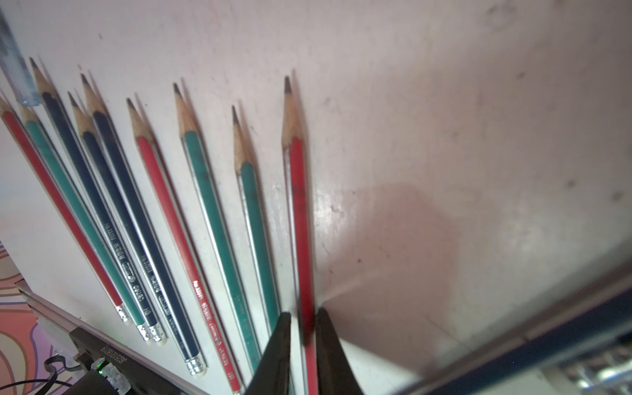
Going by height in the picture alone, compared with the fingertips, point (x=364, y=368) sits lower.
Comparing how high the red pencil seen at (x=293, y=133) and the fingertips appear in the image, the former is higher.
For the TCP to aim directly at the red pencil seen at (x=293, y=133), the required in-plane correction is 0.005 meters to the left and 0.073 meters up.
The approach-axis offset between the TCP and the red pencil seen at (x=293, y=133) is 0.011 meters.
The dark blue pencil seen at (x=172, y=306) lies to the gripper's left.
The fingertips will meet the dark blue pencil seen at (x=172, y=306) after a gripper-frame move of 0.087 meters to the left, 0.035 meters down and 0.035 meters forward.
